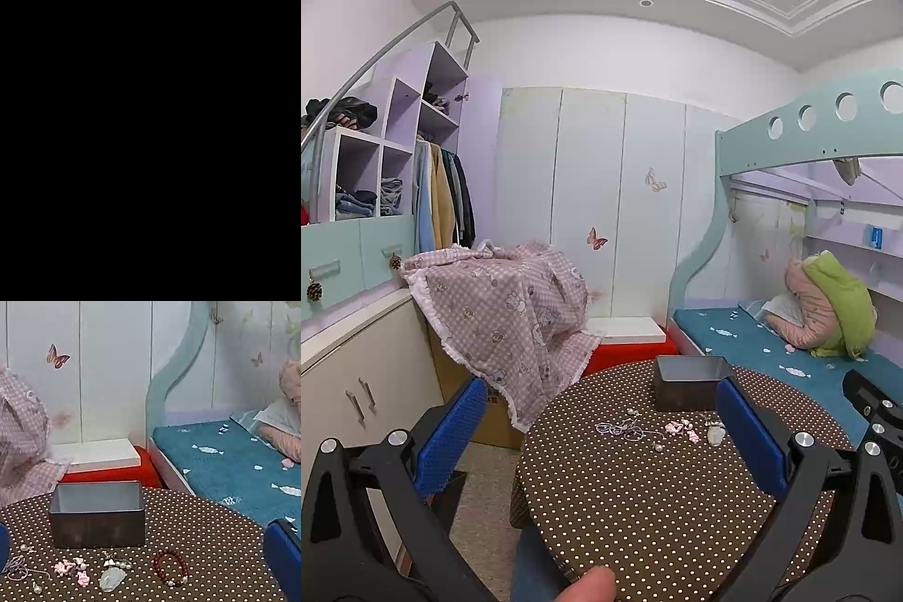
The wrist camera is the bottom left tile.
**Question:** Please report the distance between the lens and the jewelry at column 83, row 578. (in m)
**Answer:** ~0.392 m.

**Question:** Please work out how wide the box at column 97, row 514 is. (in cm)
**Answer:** ~14.1 cm.

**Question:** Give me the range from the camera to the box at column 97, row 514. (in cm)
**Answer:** ~44.2 cm.

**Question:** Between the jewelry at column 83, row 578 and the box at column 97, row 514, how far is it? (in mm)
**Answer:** ~96 mm.

